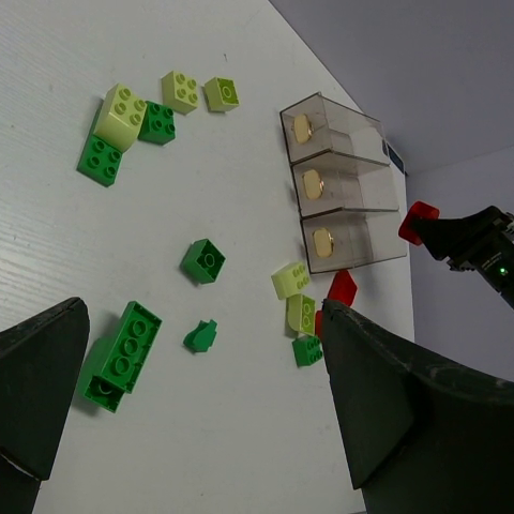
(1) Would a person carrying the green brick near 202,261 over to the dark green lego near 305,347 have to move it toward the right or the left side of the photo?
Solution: right
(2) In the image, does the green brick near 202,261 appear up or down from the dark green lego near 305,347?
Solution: up
